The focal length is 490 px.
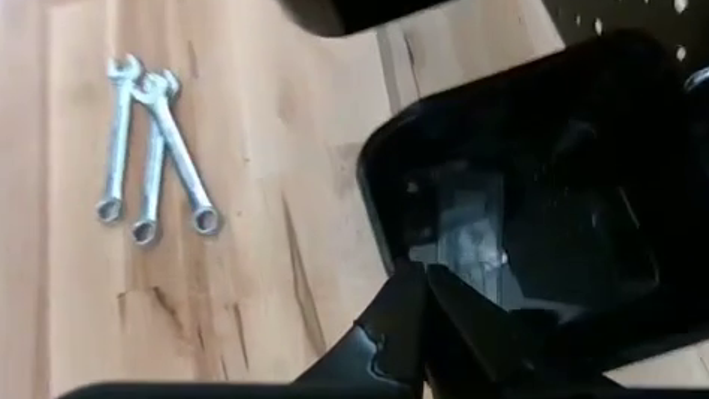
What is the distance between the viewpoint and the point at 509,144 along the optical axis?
180mm

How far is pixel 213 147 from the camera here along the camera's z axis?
0.297 metres

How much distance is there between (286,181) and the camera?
28.2 centimetres

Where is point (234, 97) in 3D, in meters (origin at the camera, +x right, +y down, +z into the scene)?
(-0.074, -0.063, 0.302)

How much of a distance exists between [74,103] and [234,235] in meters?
0.150

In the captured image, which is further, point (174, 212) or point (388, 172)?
point (174, 212)

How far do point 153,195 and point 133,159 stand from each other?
0.030 m

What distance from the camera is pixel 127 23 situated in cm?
33.3

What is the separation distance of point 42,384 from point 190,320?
9.6 cm

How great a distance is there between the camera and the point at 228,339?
269 millimetres

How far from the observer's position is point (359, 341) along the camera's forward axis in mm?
68

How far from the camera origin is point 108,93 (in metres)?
0.322

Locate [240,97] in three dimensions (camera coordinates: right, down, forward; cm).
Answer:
(-7.0, -6.3, 30.1)

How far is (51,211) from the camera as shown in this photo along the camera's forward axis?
1.014ft

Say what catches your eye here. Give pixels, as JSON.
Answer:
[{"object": "bin", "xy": [555, 211]}]
